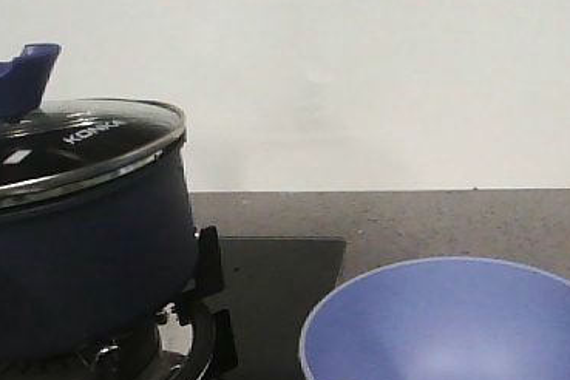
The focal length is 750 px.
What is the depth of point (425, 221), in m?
0.623
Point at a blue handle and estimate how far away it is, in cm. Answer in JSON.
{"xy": [0, 90], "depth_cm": 38.7}
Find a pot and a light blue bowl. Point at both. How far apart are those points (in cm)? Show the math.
Pot: at (31, 223), depth ≈ 34.5 cm
Light blue bowl: at (488, 362), depth ≈ 42.6 cm
Offset across the image ≈ 23.8 cm
Depth offset = 42.6 − 34.5 = 8.1 cm
Distance = √(offset across the image² + depth offset²) = √(23.8² + 8.1²) = 25.1 cm
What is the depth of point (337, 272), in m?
0.556
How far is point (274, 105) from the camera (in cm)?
66.7
